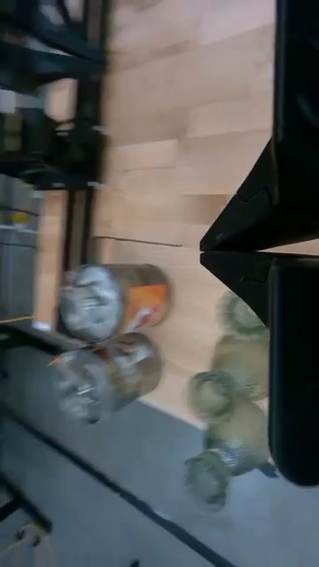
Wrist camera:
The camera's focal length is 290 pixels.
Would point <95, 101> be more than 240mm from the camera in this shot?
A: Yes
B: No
A
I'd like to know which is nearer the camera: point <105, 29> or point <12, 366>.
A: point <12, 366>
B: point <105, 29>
B
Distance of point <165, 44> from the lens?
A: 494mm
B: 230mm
A
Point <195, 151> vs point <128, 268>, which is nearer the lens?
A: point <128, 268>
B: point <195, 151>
A
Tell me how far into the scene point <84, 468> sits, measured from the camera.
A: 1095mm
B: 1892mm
B
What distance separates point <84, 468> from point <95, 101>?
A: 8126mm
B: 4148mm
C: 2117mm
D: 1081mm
C
